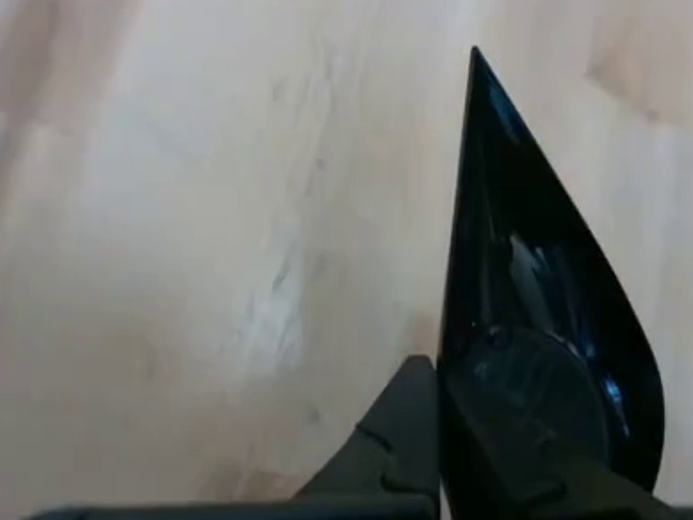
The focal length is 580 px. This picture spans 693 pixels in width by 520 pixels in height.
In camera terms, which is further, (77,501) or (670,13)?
(670,13)

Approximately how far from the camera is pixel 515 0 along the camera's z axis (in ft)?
0.603

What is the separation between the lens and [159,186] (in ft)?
0.459

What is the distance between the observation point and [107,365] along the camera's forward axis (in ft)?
0.428

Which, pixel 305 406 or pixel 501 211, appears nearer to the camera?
pixel 501 211

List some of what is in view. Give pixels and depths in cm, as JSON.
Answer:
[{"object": "black teardrop-shaped mini plate", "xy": [540, 298], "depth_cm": 11.2}]

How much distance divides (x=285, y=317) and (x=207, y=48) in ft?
0.230

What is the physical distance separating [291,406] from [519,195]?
0.244 ft

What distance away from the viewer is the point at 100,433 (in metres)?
0.128

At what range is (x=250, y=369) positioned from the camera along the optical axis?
0.458 ft

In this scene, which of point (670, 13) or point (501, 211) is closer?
point (501, 211)

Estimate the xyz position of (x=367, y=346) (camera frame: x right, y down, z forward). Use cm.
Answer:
(0.6, 2.3, 15.0)

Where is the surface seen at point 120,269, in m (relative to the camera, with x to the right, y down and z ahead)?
(-0.051, 0.002, 0.134)

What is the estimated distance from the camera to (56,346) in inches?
5.03

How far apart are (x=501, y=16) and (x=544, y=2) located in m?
0.019

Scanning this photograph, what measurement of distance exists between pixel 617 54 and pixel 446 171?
8.5cm

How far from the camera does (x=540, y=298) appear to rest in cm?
11.2

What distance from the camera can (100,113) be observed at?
0.139 metres
